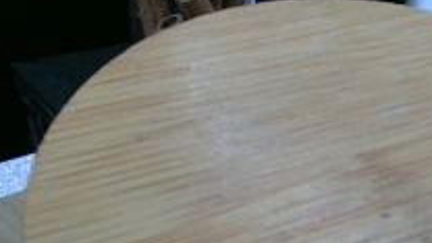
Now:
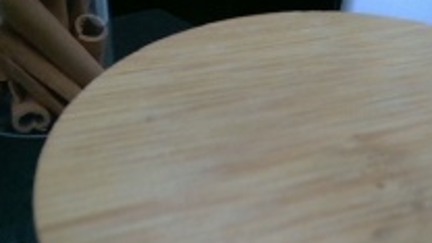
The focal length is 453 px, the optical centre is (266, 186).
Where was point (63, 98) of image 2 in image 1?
hidden
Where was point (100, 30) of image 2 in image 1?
hidden
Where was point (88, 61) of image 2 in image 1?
hidden
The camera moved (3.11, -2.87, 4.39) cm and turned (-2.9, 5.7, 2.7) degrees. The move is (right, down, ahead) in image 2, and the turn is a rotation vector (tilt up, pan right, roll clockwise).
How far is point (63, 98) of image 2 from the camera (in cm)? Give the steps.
In image 1: hidden, so can't triangulate
Estimated depth ≈ 18.7 cm
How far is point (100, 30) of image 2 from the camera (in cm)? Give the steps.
In image 1: hidden, so can't triangulate
Estimated depth ≈ 19.2 cm
